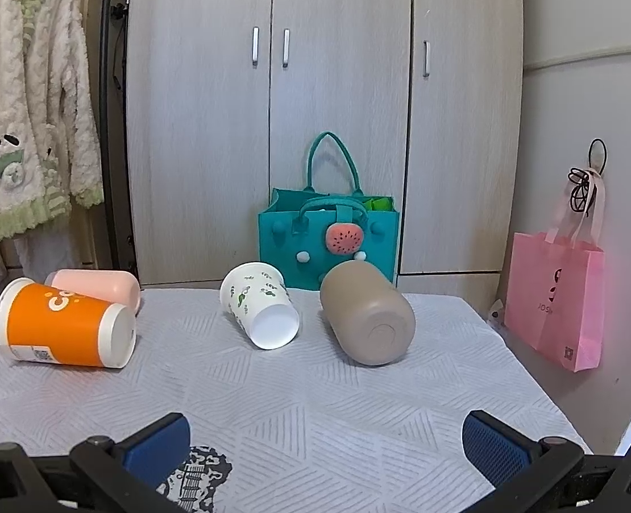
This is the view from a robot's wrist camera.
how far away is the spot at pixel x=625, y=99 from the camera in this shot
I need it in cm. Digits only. 67.7
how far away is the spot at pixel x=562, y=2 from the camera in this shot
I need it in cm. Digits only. 83.9
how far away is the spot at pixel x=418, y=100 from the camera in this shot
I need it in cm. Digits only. 102.3
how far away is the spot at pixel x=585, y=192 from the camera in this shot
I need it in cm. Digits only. 78.6
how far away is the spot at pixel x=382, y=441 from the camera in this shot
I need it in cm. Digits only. 28.7
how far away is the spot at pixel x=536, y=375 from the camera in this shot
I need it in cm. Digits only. 98.4
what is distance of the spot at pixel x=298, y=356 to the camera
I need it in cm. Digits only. 40.0
